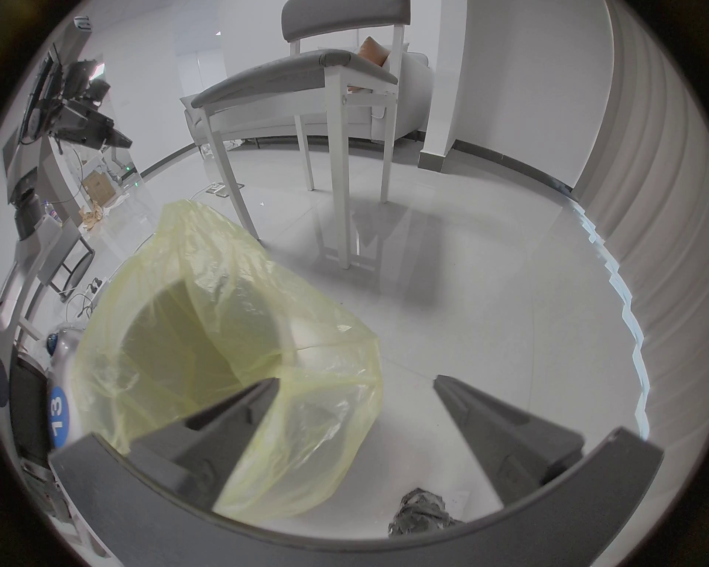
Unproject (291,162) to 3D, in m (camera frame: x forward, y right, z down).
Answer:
(1.049, -0.400, -0.768)

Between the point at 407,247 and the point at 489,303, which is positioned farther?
the point at 407,247

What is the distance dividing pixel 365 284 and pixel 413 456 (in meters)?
0.369

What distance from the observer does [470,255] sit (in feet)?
1.725

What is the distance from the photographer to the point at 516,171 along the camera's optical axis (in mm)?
1140

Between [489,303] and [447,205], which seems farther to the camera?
[447,205]

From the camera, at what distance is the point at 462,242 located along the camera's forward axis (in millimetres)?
561

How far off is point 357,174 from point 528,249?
83.0 cm

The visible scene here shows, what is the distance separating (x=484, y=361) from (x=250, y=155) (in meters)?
1.911

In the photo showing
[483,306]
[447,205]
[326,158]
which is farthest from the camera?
[326,158]

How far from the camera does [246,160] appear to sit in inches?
46.70

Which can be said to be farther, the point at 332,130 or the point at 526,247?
the point at 526,247

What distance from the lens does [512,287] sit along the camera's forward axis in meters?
0.452

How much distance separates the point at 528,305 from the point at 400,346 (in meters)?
0.399

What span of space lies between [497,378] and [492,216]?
663 millimetres

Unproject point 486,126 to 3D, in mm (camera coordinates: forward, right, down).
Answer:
(1027, 1026, -1223)

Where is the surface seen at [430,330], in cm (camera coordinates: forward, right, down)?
(38.8, 16.2, 9.9)

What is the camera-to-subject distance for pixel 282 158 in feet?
3.678

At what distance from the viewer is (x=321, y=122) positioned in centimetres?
96.5

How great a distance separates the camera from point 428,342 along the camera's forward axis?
37.4 centimetres

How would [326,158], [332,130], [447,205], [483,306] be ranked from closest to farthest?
[332,130] < [483,306] < [447,205] < [326,158]

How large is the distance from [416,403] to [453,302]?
24.8 cm

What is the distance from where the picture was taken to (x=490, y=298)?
43.2cm
